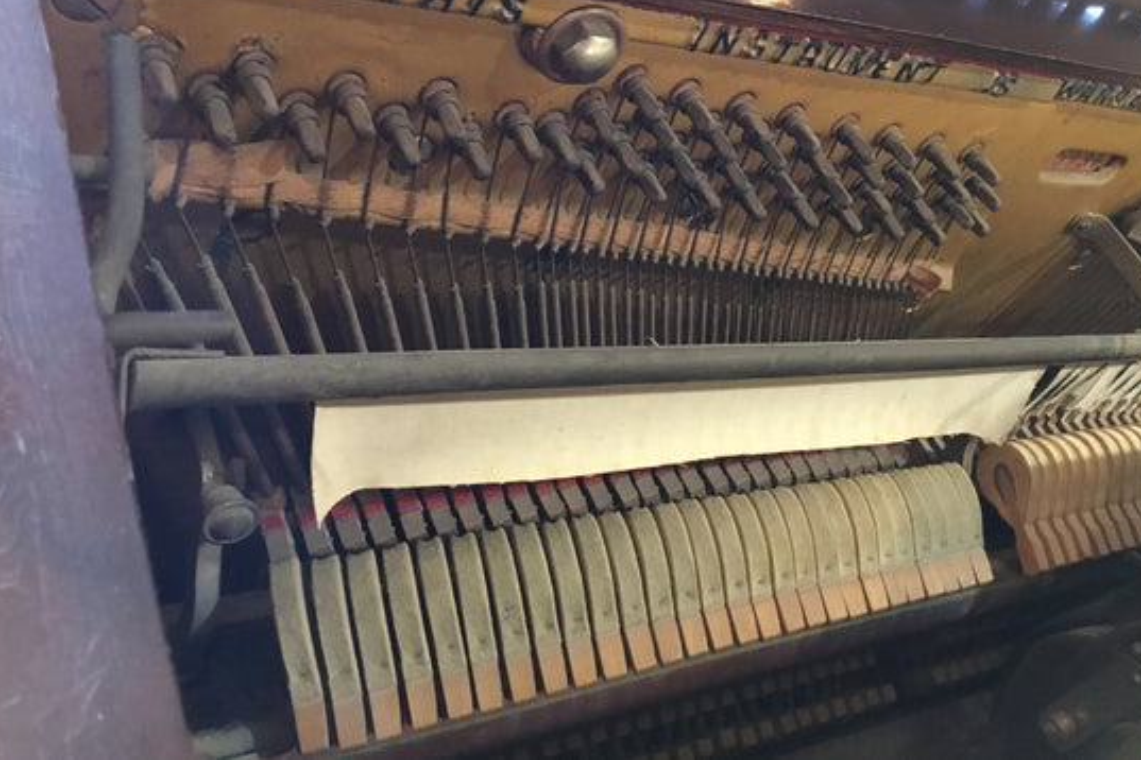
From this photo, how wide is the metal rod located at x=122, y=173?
1.1 cm.
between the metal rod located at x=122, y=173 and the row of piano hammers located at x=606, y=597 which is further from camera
The row of piano hammers.
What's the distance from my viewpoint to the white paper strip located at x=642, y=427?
71.1 cm.
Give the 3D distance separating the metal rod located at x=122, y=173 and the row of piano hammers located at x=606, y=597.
29.4 cm.
